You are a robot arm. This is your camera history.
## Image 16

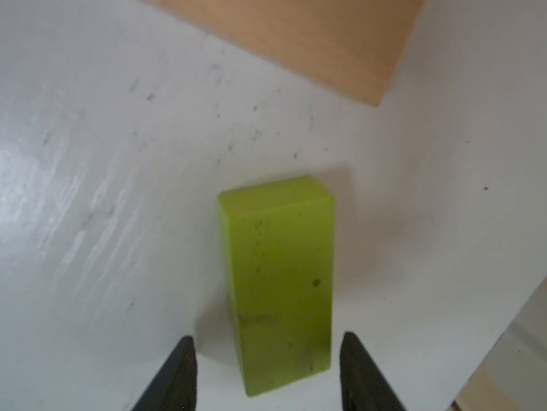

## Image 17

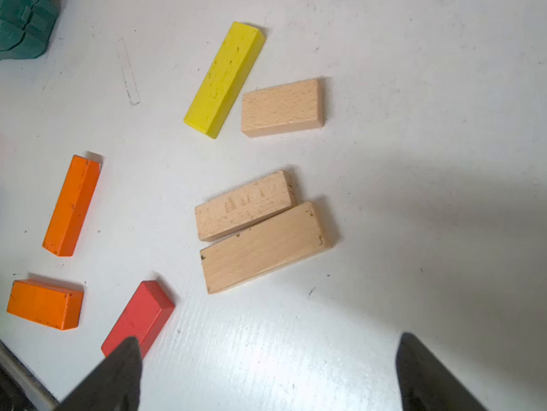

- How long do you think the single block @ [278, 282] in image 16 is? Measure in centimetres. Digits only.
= 5.8
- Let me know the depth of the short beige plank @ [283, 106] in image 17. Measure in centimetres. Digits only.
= 21.9
